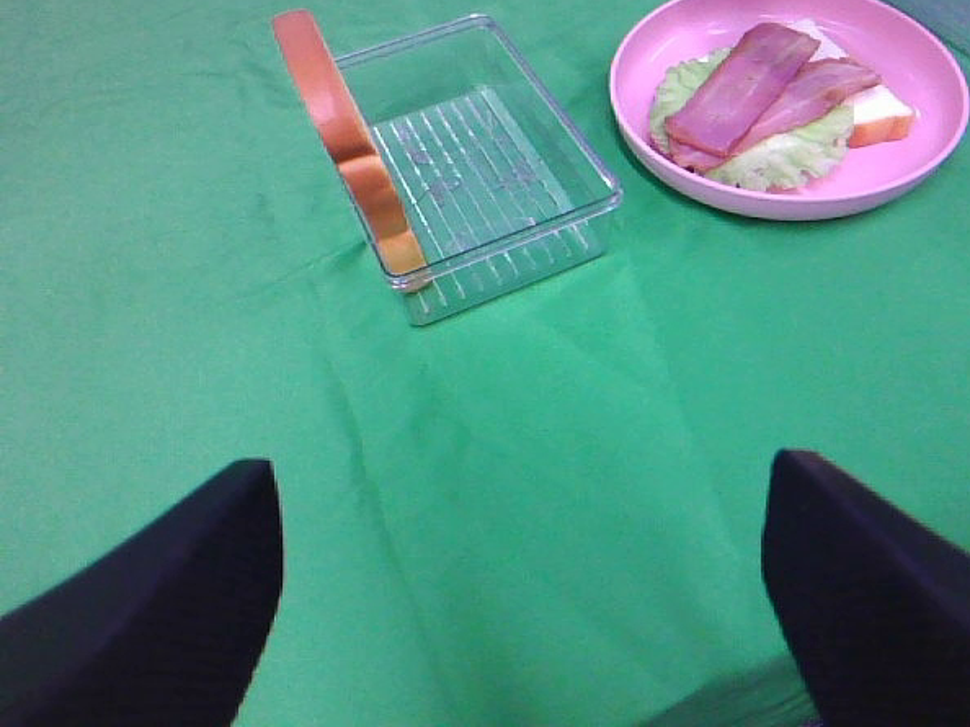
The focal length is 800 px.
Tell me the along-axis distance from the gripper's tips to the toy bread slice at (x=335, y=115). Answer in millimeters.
approximately 268 mm
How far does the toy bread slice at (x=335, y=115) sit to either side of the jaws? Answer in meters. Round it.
0.08 m left
